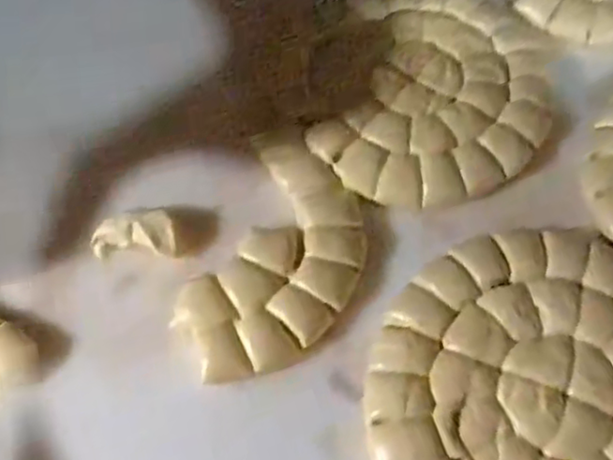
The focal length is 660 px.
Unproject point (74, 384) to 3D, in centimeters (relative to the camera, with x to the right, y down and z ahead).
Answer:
(-18.8, 12.5, 52.6)

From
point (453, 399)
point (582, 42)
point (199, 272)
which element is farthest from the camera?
point (582, 42)

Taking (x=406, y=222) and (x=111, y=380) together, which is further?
(x=406, y=222)

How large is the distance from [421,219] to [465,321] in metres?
0.10

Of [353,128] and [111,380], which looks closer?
[111,380]

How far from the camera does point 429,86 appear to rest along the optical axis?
0.65 metres

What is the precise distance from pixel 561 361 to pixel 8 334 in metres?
0.44

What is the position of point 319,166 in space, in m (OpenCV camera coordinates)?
(0.011, -0.058, 0.597)

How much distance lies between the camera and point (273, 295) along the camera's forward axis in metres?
0.55

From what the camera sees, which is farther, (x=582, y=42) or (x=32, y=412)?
(x=582, y=42)

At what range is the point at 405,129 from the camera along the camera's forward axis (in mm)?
613

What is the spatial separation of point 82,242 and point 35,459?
186mm

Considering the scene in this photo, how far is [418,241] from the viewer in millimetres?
575

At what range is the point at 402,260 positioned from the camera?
567 millimetres

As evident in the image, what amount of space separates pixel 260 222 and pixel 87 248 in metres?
0.15

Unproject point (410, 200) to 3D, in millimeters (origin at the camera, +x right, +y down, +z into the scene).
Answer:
(93, -27, 593)

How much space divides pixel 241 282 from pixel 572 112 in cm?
36.5

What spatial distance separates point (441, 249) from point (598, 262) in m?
0.13

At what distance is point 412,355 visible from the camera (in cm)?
51.2

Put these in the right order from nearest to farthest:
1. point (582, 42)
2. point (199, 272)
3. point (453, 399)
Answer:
point (453, 399) → point (199, 272) → point (582, 42)

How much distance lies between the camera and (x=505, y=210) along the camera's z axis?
594 millimetres

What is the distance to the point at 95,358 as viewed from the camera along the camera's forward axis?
535mm

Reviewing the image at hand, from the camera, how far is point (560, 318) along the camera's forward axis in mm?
525
